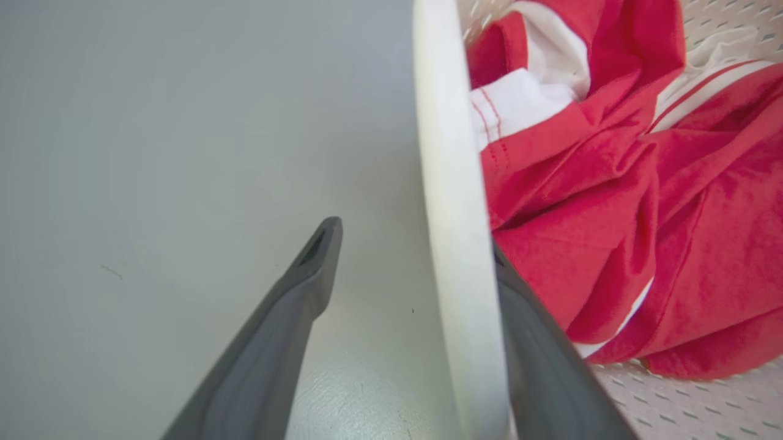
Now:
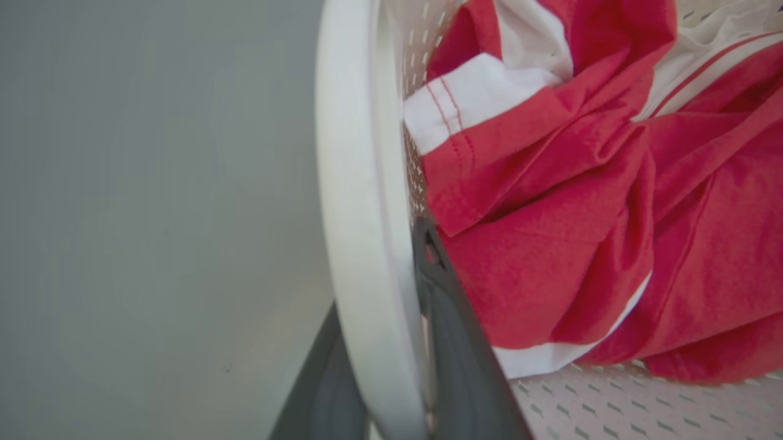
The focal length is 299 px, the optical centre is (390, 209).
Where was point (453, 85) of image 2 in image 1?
[494, 96]
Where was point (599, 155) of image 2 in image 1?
[617, 168]
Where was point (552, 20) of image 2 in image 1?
[578, 42]
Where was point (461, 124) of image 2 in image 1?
[500, 133]
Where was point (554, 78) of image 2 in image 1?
[574, 94]
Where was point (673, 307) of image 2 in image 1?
[673, 309]
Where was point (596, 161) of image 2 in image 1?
[614, 174]
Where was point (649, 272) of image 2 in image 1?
[652, 276]
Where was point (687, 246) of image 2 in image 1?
[685, 252]
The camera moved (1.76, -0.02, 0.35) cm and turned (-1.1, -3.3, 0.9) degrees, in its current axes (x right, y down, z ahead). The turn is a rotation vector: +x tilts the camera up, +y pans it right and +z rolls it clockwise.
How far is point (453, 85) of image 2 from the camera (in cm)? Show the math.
Same point in image 1: (494, 96)
Lens distortion: small
Corrected for the turn = (494, 96) rotated by (1.1, 3.3, -0.9) degrees = (513, 85)
Disparity in x = 513 − 453 = 60 px
Pixels from centre = 513 − 390 = 123 px
Depth = (focal length × move right − pixels from centre × move ahead) ÷ disparity = (299 × 1.76 − 123 × 0.35) ÷ 60 = (526.24 − 43.05) ÷ 60 = 483.19 ÷ 60 = 8.1 cm
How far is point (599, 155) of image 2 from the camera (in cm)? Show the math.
Same point in image 1: (617, 168)
Lens distortion: small
Corrected for the turn = (617, 168) rotated by (1.1, 3.3, -0.9) degrees = (645, 156)
Disparity in x = 645 − 599 = 46 px
Pixels from centre = 645 − 390 = 255 px
Depth = (focal length × move right − pixels from centre × move ahead) ÷ disparity = (299 × 1.76 − 255 × 0.35) ÷ 46 = (526.24 − 89.25) ÷ 46 = 436.99 ÷ 46 = 9.5 cm
